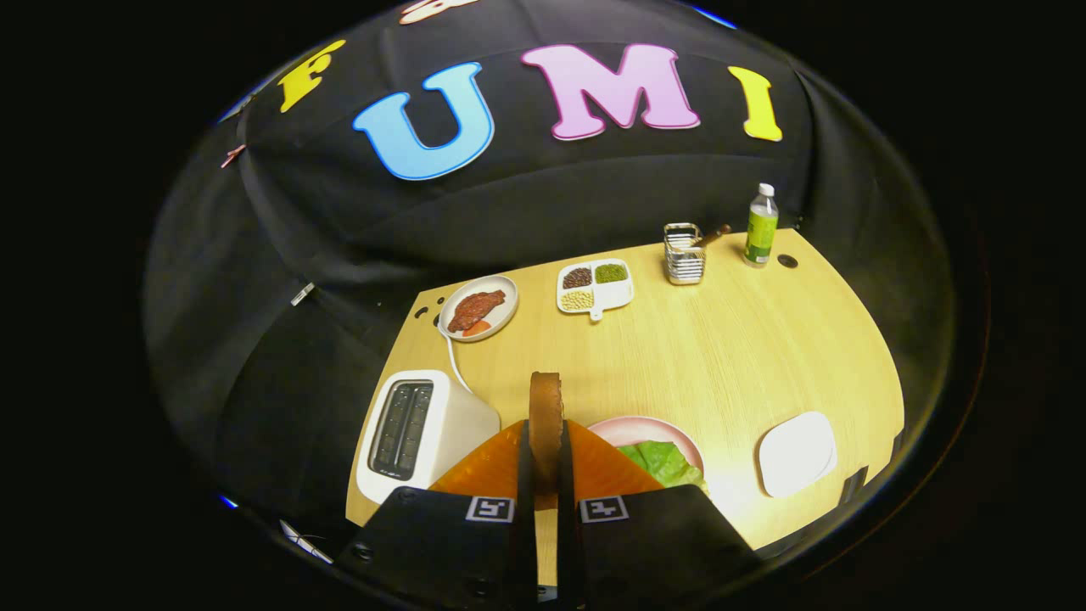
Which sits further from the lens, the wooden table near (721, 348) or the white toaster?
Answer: wooden table
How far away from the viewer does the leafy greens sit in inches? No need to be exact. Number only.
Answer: 11
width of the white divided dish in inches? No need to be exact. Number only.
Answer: 6
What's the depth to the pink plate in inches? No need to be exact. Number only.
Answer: 13
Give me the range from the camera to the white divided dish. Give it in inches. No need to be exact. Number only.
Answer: 22
